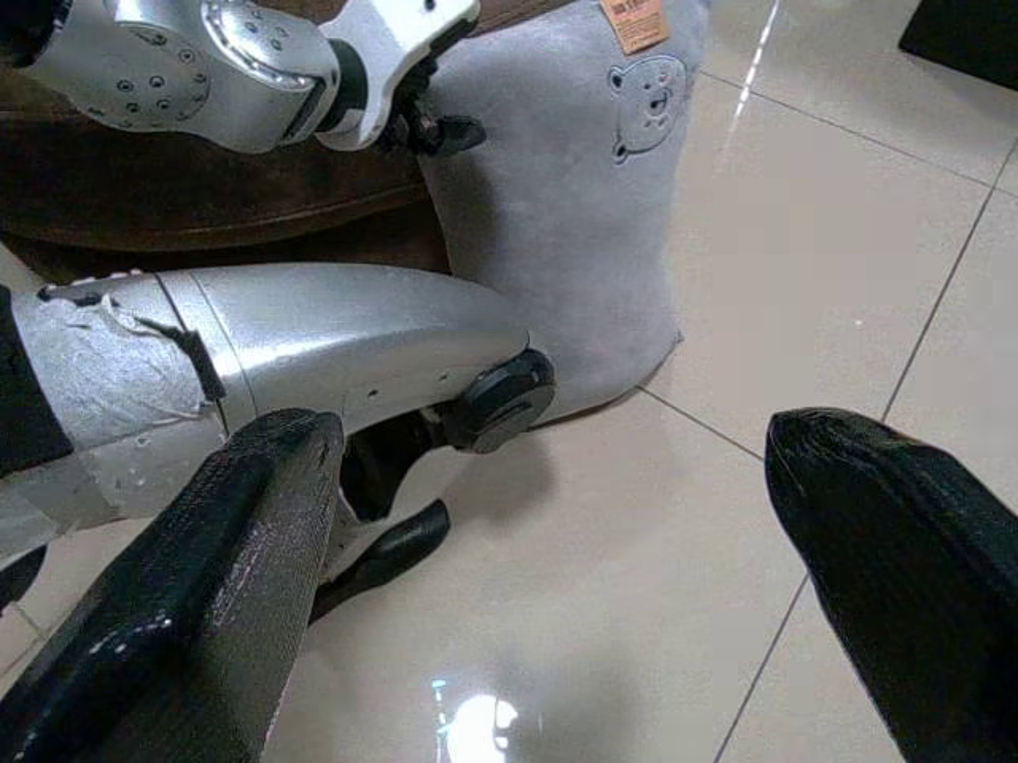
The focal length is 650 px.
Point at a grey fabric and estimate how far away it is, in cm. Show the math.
Location: (557, 210)
Endpoints: (432, 192), (670, 213)
Apparent span = sqrt((670 - 432)^2 + (213 - 192)^2) = 239 px
True span ≈ 19.9 cm
Depth = focal length * true span / apparent span = 650 * 19.9 / 239 = 54.1 cm
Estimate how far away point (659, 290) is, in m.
0.616
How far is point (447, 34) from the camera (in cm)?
33.5
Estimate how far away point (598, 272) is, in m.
0.554
